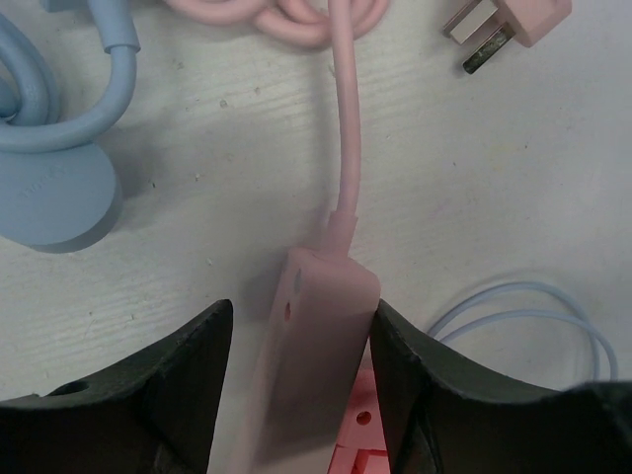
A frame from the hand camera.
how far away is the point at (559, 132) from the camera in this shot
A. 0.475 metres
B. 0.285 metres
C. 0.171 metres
C

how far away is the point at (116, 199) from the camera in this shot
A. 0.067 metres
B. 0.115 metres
B

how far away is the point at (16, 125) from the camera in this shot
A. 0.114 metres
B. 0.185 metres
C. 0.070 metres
A

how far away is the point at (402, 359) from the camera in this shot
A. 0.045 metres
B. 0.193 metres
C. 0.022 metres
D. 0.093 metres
D

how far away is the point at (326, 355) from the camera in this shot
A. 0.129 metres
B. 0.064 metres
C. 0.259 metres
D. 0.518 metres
A

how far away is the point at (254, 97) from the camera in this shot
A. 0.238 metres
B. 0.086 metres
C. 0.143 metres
C

